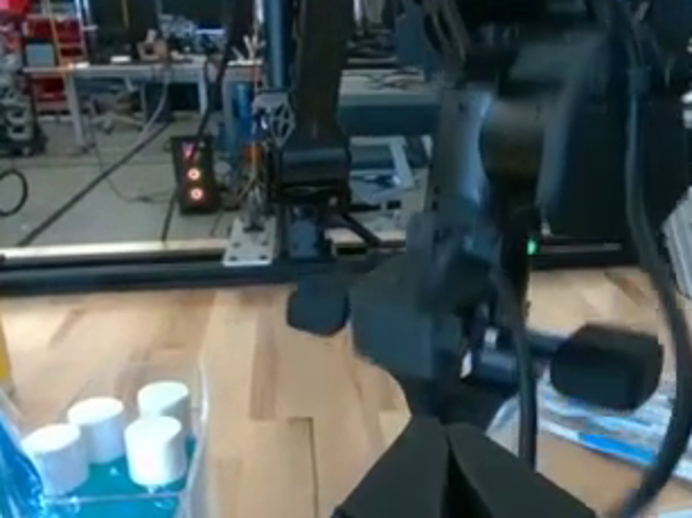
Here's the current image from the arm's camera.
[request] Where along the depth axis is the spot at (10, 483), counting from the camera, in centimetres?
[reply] 27.2 centimetres from the camera.
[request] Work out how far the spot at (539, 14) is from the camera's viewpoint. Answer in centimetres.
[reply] 28.7 centimetres or so.
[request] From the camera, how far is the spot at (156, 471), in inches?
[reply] It's 12.2 inches away.
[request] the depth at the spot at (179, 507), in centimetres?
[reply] Roughly 30.3 centimetres from the viewpoint.
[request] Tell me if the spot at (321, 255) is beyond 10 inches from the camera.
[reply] Yes.
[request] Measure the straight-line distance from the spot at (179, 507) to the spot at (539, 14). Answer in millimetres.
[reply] That's roughly 247 millimetres.
